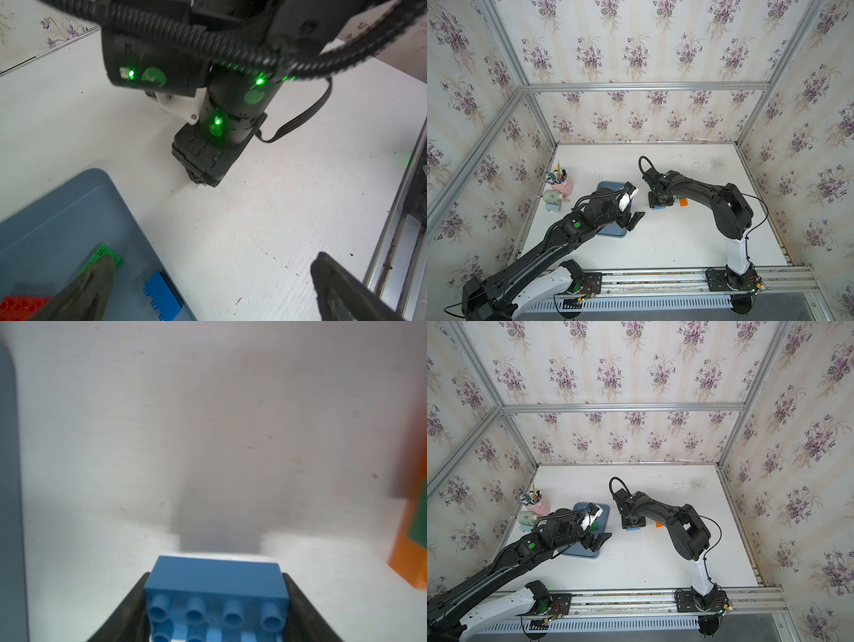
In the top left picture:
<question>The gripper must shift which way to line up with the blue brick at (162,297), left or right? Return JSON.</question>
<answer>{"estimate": "left"}</answer>
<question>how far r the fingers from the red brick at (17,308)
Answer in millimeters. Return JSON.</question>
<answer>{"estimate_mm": 279}</answer>
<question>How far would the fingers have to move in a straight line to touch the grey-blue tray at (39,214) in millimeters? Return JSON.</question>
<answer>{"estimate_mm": 304}</answer>
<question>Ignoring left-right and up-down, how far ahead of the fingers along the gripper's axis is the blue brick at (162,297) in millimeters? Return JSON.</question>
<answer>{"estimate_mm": 69}</answer>
